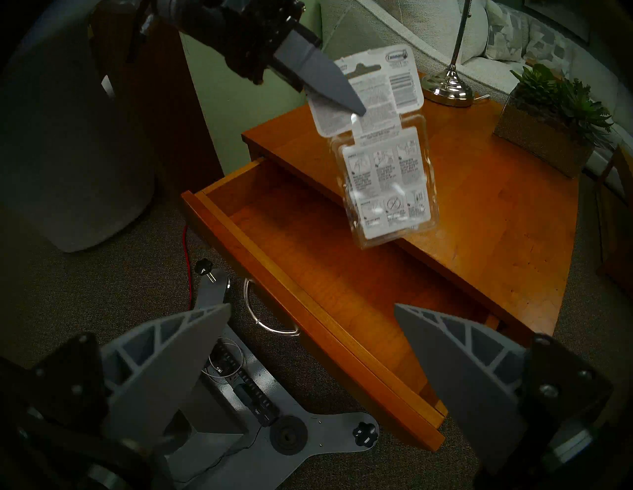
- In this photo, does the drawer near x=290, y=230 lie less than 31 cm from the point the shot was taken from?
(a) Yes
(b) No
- (b) No
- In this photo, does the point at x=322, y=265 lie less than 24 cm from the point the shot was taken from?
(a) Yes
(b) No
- (b) No
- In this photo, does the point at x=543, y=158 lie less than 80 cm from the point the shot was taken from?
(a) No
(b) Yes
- (b) Yes
